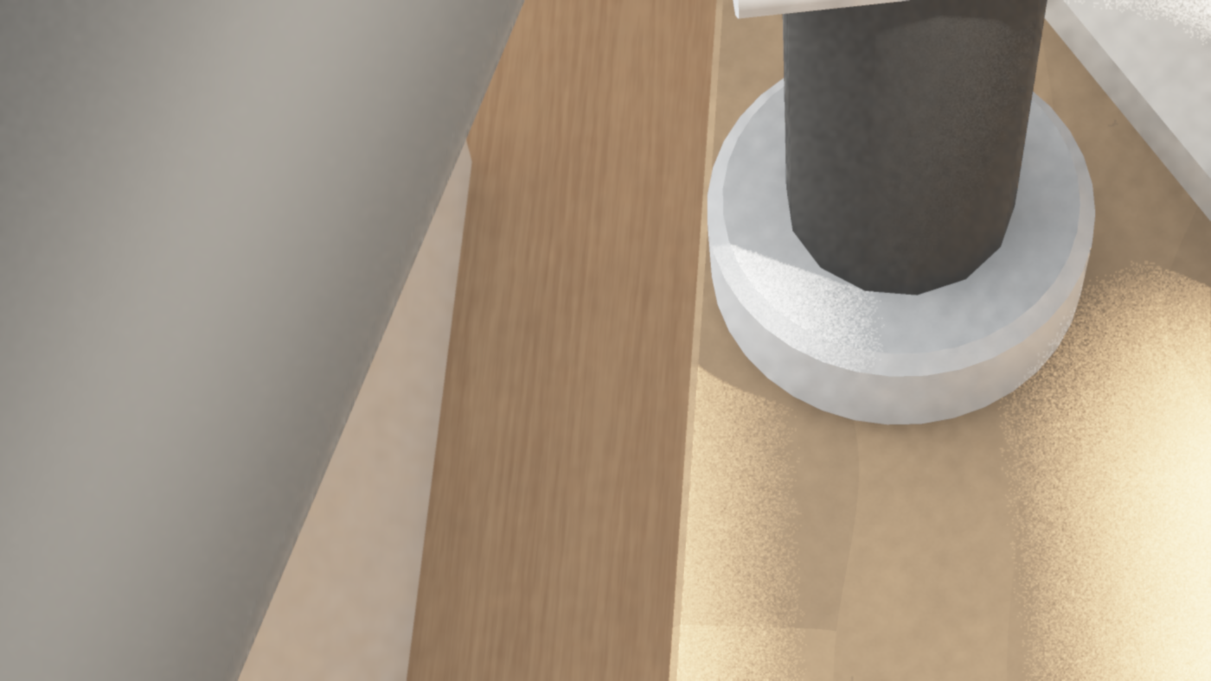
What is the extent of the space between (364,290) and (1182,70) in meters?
0.405

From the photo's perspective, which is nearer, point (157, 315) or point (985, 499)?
point (157, 315)

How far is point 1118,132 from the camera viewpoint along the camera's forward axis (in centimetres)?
58.9

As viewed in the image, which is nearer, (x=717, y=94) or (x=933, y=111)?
(x=933, y=111)

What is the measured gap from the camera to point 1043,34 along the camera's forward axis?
1.986ft

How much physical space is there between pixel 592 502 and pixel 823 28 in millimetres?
1120

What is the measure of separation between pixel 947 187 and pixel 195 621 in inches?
12.16

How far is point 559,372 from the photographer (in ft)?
5.261

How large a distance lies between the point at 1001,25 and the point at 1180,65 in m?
0.155

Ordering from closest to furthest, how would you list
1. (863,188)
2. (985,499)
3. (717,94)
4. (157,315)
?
(157,315)
(863,188)
(985,499)
(717,94)

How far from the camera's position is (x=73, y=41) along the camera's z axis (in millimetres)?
204

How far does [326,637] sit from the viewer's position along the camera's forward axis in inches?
49.90

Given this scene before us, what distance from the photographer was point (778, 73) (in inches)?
23.89

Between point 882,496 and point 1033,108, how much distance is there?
10.4 centimetres

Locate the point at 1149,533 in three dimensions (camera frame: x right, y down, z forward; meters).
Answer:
(0.132, 0.047, 0.536)

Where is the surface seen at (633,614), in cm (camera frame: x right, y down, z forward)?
(1.9, 18.8, 151.3)

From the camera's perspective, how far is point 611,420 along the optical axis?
158.2 cm

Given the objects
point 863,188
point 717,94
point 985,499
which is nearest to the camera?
point 863,188

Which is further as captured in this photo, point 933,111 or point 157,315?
point 933,111

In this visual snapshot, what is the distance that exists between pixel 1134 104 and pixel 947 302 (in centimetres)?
9.4

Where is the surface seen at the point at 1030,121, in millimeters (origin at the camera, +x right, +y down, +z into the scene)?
(106, -55, 552)

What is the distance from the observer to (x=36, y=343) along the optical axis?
200mm

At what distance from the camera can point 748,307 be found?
538mm
